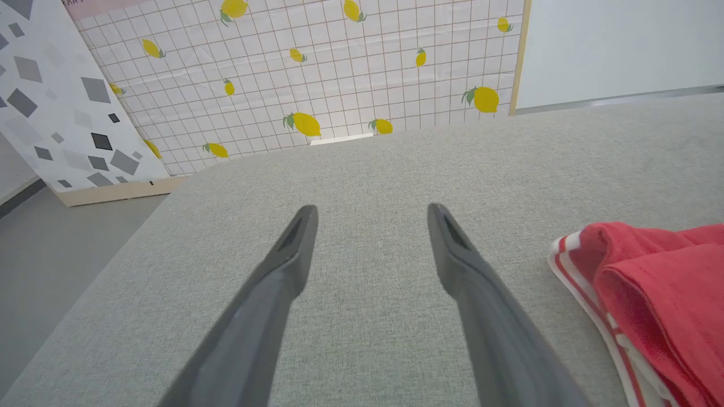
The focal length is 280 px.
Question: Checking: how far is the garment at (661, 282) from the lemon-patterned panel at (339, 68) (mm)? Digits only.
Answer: 846

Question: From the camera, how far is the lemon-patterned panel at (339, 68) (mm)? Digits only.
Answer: 831

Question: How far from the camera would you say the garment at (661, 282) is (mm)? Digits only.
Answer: 131

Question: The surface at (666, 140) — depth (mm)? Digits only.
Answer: 291

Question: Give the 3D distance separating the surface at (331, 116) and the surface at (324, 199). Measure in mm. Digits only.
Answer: 678

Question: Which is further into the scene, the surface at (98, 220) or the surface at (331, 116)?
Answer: surface at (98, 220)

